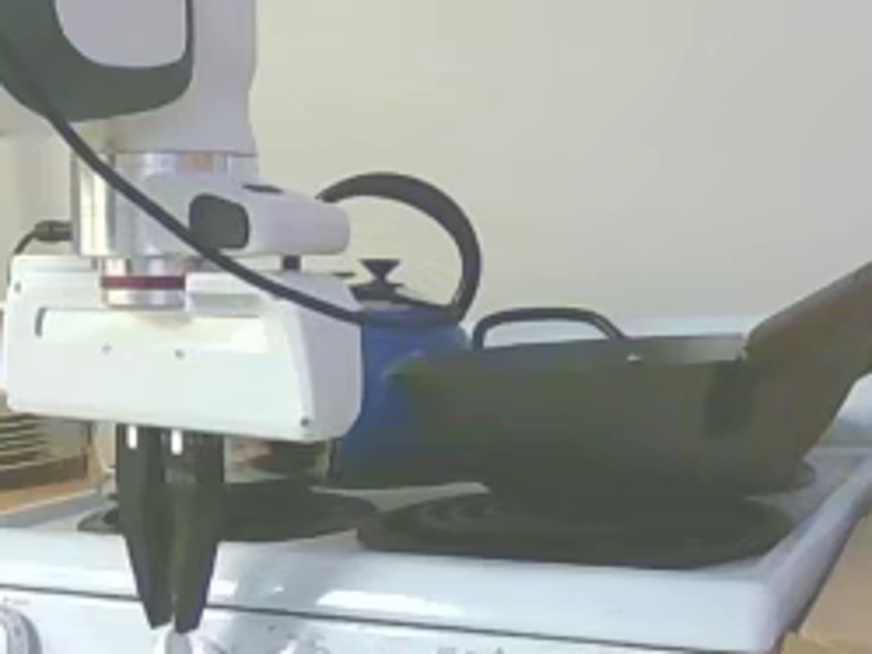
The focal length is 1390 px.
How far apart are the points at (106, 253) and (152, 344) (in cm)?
4.9
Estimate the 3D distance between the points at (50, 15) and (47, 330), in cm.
19.6
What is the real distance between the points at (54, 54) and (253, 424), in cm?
17.8
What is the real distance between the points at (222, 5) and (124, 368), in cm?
17.1
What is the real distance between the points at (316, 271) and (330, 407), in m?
0.061
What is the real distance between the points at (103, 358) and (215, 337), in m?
0.068
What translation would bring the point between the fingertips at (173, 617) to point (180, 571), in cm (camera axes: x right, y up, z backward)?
0.6, 2.4, 2.0
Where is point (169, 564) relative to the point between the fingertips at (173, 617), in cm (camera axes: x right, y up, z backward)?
0.0, 2.7, 1.7
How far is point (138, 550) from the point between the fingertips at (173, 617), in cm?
3.7
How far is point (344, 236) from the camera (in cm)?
61.9
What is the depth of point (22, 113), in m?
0.539
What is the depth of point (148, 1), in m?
0.551
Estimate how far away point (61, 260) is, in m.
0.684
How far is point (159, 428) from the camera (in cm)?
64.9
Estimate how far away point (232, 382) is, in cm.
61.2
